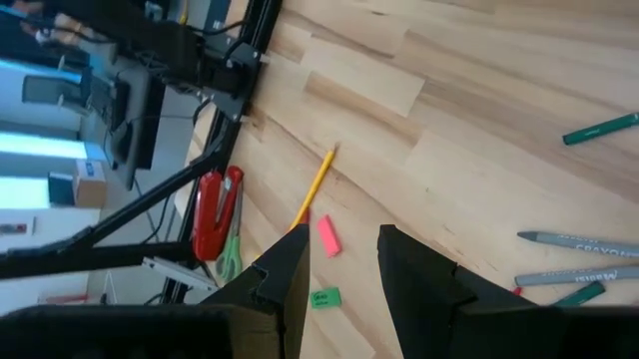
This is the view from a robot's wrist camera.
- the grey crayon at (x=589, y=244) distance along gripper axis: 9.9 cm
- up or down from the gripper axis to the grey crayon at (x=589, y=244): down
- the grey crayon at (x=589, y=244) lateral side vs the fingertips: right
